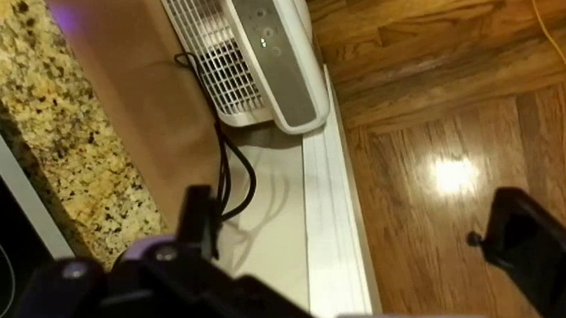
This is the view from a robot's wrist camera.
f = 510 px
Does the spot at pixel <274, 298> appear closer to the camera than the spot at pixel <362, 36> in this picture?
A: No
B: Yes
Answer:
B
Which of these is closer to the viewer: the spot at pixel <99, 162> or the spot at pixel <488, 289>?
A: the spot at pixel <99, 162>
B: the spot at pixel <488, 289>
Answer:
A
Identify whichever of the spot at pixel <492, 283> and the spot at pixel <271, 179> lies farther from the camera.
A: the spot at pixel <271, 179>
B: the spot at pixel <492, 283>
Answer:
B
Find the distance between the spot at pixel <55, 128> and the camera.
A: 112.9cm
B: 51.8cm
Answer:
B
